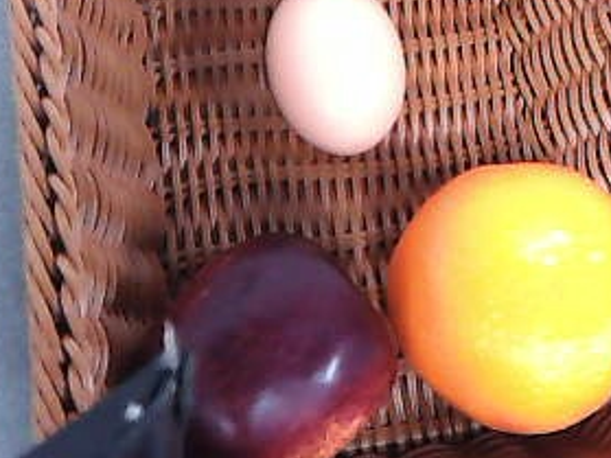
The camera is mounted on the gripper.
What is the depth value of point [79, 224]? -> 26.4 centimetres.
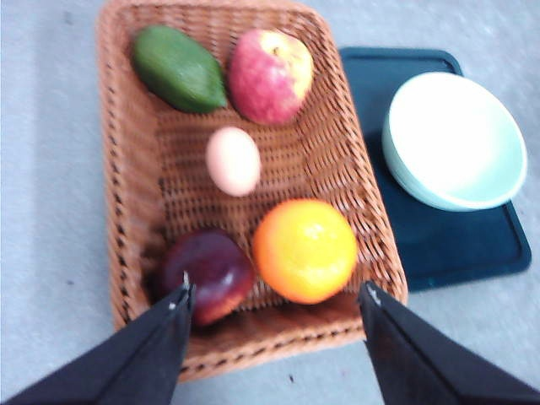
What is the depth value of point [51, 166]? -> 31.3 centimetres.
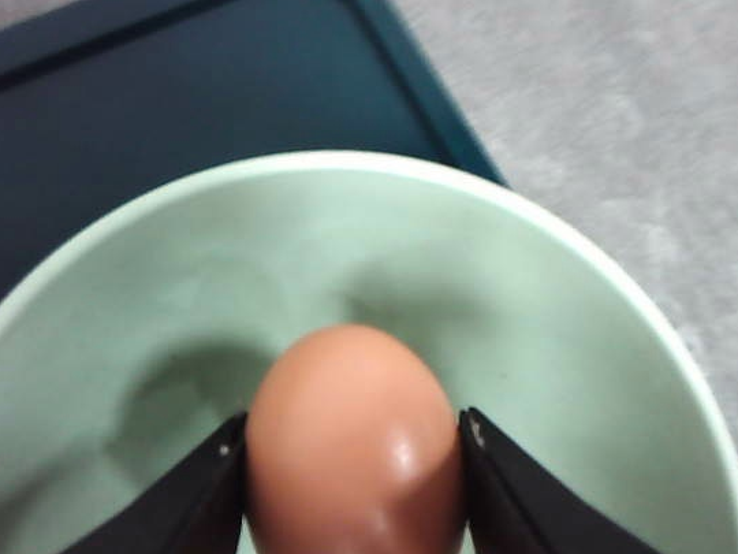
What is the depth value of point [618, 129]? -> 19.4 centimetres.
